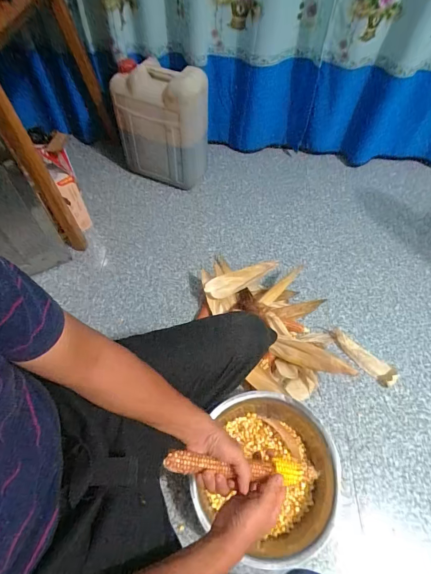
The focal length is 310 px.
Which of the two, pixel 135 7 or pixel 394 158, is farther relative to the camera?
pixel 394 158

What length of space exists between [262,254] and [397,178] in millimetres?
724

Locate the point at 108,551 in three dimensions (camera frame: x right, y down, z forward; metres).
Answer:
(-0.134, 0.330, 0.393)

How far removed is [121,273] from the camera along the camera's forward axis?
1080 mm

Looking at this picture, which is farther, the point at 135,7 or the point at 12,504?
the point at 135,7

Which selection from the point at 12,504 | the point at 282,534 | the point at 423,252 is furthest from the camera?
the point at 423,252

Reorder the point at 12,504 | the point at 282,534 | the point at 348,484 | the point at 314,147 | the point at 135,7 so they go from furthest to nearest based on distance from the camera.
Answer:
the point at 314,147, the point at 135,7, the point at 348,484, the point at 282,534, the point at 12,504

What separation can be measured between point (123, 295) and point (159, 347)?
0.56 meters

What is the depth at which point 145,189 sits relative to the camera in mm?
1272

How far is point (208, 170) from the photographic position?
1300mm

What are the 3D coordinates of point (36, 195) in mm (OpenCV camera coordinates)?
(-518, -264, 909)

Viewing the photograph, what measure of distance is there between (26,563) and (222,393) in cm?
31.2

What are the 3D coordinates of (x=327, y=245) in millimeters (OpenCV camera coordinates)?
(420, -155, 1179)

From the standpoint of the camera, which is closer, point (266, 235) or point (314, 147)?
point (266, 235)

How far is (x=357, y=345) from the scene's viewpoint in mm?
969

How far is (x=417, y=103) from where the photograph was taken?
126.4 cm

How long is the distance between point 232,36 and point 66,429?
1234 millimetres

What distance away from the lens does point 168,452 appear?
500 mm

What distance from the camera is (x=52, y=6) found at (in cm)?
93.7

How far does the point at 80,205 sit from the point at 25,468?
3.063 feet

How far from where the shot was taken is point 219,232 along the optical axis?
1204mm

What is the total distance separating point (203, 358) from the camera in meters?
0.53

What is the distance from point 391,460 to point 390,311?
451 millimetres
